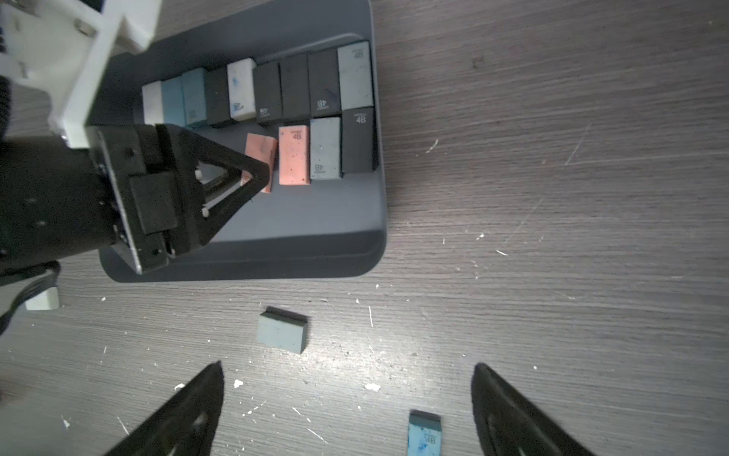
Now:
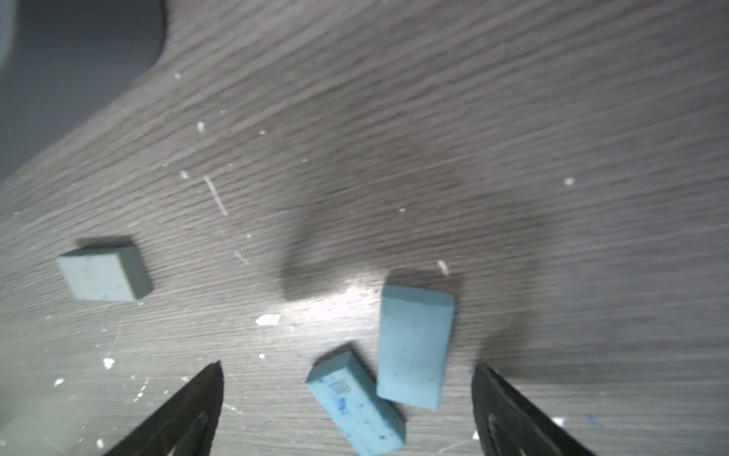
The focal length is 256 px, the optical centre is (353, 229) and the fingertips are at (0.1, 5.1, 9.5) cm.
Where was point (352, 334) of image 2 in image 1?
[421, 408]
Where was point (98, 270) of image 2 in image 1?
[285, 331]
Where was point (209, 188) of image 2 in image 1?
[369, 312]
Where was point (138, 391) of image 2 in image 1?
[250, 409]
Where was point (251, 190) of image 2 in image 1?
[391, 321]
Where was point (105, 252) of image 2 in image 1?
[295, 323]
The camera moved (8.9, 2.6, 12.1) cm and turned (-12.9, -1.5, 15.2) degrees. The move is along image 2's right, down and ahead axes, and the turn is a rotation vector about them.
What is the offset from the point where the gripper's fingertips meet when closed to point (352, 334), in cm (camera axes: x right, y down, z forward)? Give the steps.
Same point in image 1: (421, 408)
Lens distortion: small
Without the rotation = (421, 408) rotated by (12.9, 1.5, -15.2) degrees = (453, 313)
Shift in x = 453 - 352 = 101 px
Pixels from centre = 453 - 353 = 100 px
Depth = (focal length × move right - pixels from centre × move ahead) / shift = (256 × 8.9 - 100 × 12.1) / 101 = (2278.4 - 1210) / 101 = 1068.4 / 101 = 10.6 cm
Right of the camera ≈ 0.0 cm
Down from the camera ≈ 4.1 cm
Offset = (right, down, depth) - fingertips = (0.0, 4.1, 10.6) - (0.1, 5.1, 9.5) = (-0.1, -1.0, 1.1) cm
Would the fingertips close on that exact spot? maybe
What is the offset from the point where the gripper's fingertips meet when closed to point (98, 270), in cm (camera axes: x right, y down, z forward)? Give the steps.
Same point in image 1: (285, 331)
Lens distortion: small
Without the rotation = (285, 331) rotated by (12.9, 1.5, -15.2) degrees = (316, 281)
Shift in x = 316 - 98 = 218 px
Pixels from centre = 316 - 353 = -37 px
Depth = (focal length × move right - pixels from centre × move ahead) / shift = (256 × 8.9 - (-37) × 12.1) / 218 = (2278.4 - (-447.7)) / 218 = 2726.1 / 218 = 12.5 cm
Right of the camera = (x - centre x) × depth / focal length = (98 - 353) × 12.5 / 256 = -12.5 cm
Down from the camera = (y - centre y) × depth / focal length = (270 - 229) × 12.5 / 256 = 2.0 cm
Offset = (right, down, depth) - fingertips = (-12.5, 2.0, 12.5) - (0.1, 5.1, 9.5) = (-12.6, -3.1, 3.0) cm
Would the fingertips close on that exact spot? no
